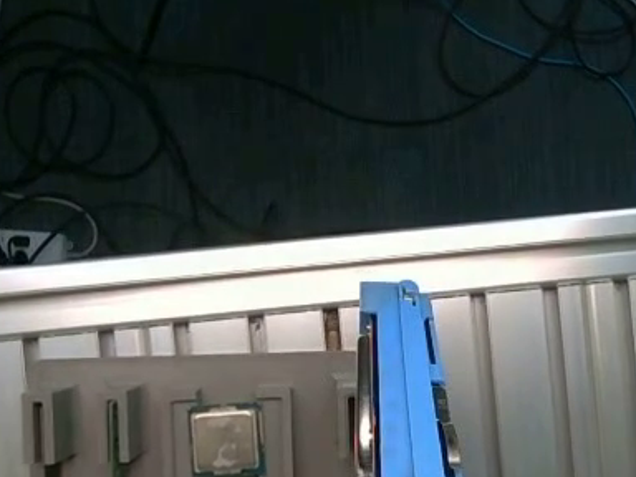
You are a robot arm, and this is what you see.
Operator: If the arm carries something sideways from the disk to the cpu chip near (x=224, y=443), which direction does it move across the picture, right or left?
Robot: left
Operator: If I put my fingers on the right side of the cpu chip near (x=224, y=443), from the camera's view, are they between the cpu chip near (x=224, y=443) and the disk?
Robot: yes
Operator: Someone says the cpu chip near (x=224, y=443) is farther from the camera than the disk. Are they right?
Robot: yes
Operator: To make 'the disk is ___ the camera than the cpu chip near (x=224, y=443)' false, which would you put in the blank, farther from or closer to?
Robot: farther from
